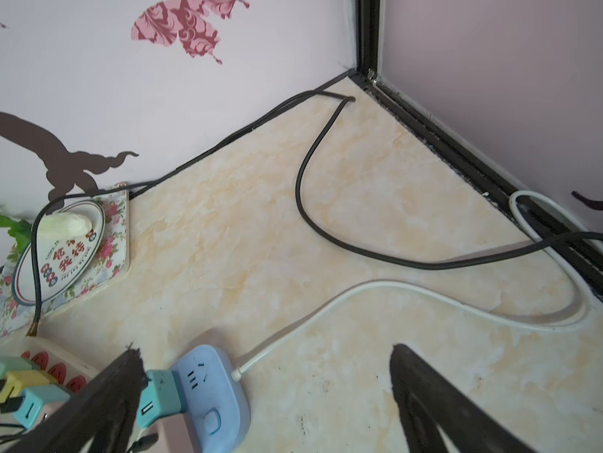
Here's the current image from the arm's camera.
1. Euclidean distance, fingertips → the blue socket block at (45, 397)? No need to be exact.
34 cm, roughly.
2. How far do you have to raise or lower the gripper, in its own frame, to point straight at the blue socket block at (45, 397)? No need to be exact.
It's 21 cm down.
